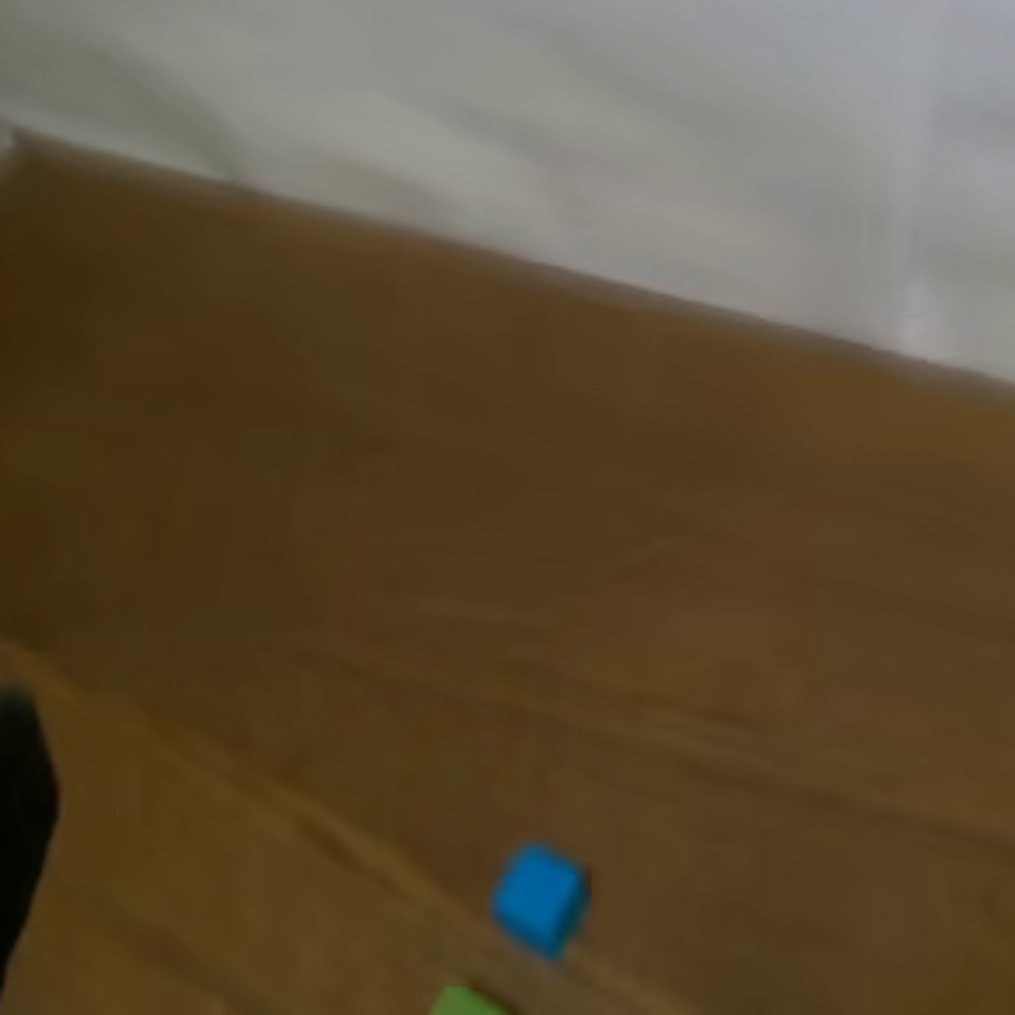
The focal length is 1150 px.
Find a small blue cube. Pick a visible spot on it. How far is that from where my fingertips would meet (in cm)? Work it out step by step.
Where the fingertips would meet: pixel (589, 749), depth ≈ 9.9 cm
Small blue cube: pixel (540, 887), depth ≈ 43.5 cm
Forward = object depth - fingertip depth = 43.5 - 9.9 = 33.6 cm
Right of the fingertips ≈ -1.7 cm
Down from the fingertips ≈ 15.6 cm
Straight-line distance = sqrt(forward^2 + right^2 + down^2) = sqrt(33.6^2 + (-1.7)^2 + 15.6^2) = 37.1 cm
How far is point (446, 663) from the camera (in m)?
0.543
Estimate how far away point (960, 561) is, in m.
0.558
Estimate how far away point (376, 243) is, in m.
0.796
